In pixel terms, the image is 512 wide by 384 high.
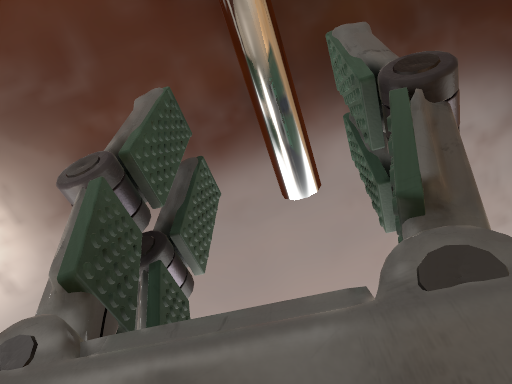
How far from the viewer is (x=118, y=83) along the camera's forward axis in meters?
0.18

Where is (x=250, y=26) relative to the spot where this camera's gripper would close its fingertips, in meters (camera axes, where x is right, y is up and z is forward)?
(-0.006, 0.041, 0.001)

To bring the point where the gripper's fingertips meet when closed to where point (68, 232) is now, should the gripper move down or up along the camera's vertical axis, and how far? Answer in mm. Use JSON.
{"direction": "down", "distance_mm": 24}

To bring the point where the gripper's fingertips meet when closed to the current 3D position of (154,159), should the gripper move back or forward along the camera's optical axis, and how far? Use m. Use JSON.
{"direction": "back", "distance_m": 0.021}

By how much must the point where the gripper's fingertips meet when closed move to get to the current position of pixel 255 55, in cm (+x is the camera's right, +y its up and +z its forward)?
(-0.4, 3.2, 0.5)

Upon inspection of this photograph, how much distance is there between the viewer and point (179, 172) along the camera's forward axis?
14.2 centimetres

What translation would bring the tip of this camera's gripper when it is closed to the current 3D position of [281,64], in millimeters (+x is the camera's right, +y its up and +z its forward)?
(6, 30, 8)

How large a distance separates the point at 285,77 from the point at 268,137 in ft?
0.08

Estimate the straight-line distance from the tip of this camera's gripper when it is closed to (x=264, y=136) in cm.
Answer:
2.4

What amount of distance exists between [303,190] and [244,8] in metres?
0.07

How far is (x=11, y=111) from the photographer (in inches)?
7.06

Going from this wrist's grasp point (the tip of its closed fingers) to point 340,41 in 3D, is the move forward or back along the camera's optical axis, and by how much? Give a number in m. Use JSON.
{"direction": "back", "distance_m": 0.019}

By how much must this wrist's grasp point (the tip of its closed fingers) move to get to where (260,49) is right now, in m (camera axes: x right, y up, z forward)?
(-0.002, 0.034, 0.004)

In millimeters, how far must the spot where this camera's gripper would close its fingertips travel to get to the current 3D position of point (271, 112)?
20

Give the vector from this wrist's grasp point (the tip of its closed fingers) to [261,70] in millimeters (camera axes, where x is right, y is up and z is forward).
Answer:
(-2, 28, 7)

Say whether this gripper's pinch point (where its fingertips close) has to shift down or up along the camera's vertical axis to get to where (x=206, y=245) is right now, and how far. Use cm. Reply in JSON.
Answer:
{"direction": "down", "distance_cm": 3.5}

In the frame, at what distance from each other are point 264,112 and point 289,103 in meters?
0.01

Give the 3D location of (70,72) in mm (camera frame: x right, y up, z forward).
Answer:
(-88, 57, 178)

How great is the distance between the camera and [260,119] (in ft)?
0.48

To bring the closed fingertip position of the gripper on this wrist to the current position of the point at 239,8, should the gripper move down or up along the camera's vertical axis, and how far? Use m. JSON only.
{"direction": "up", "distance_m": 0.046}
